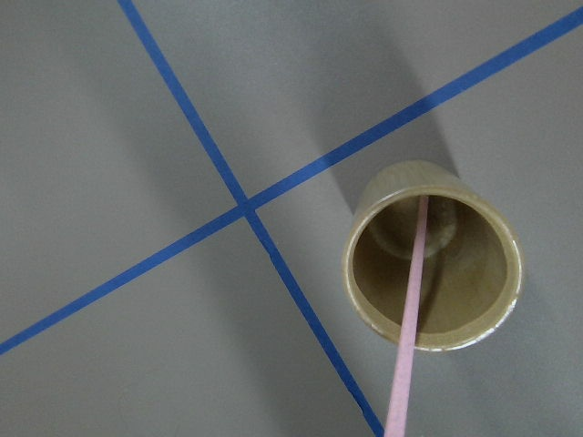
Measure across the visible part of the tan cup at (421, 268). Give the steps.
Actual size ≈ 7.9 cm
Opposite edges: (372, 328), (480, 199)
Size in pixels = √((480 − 372)² + (328 − 199)²) = 168 px
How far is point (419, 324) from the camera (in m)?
0.22
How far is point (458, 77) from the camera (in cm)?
29.0
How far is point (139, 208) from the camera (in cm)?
36.0
